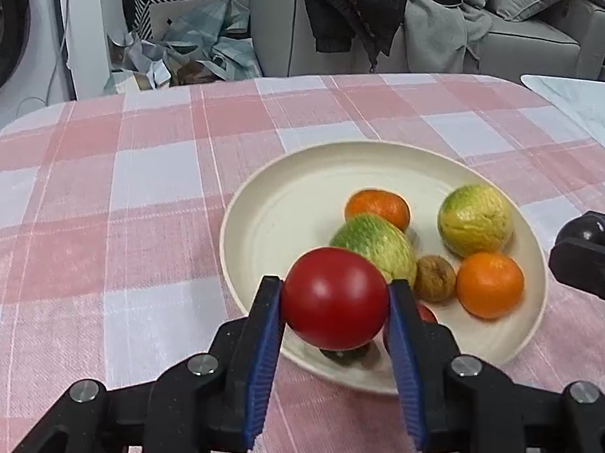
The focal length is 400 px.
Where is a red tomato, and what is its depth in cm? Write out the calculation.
Pixel: (332, 295)
Opposite edges: (289, 273), (382, 326)
Apparent size = √((382 − 289)² + (326 − 273)²) = 107 px
True size ≈ 3.0 cm
Distance = focal length × true size / apparent size = 400 × 3.0 / 107 = 11.2 cm
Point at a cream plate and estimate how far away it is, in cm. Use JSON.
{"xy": [289, 208], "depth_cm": 26.1}
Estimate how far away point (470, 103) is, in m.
0.441
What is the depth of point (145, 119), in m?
0.345
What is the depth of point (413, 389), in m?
0.077
